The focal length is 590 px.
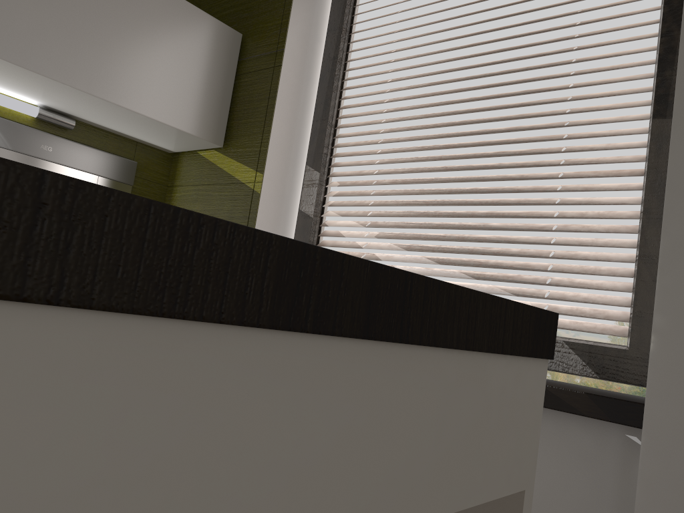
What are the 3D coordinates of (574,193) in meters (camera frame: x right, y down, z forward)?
(4.47, -1.22, 11.41)

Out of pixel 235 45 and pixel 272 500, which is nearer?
pixel 272 500

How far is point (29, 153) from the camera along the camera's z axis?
194 centimetres

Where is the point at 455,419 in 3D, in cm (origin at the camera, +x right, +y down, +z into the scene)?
(10, 14, 51)

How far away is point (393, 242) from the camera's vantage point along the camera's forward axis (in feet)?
35.0

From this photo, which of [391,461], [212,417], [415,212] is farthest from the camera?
[415,212]

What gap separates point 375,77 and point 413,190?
373 inches

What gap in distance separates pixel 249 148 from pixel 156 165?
1.55 feet

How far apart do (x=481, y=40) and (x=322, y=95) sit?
1018cm

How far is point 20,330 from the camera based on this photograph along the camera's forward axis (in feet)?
0.78

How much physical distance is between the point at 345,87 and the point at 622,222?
10898mm

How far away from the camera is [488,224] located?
1.67m

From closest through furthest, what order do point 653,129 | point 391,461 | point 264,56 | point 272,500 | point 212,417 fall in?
1. point 212,417
2. point 272,500
3. point 391,461
4. point 653,129
5. point 264,56

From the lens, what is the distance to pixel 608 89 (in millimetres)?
11709

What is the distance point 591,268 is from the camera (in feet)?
4.80

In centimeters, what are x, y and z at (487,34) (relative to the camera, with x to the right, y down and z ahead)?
(277, -424, 1130)

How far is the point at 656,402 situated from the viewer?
1.05 meters

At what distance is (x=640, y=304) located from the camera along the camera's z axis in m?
1.34

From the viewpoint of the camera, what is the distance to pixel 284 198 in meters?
2.08

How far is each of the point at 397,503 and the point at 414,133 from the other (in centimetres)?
1079

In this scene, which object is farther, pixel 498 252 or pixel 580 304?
pixel 580 304

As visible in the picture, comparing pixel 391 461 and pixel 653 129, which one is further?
pixel 653 129

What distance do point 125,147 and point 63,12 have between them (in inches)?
23.6
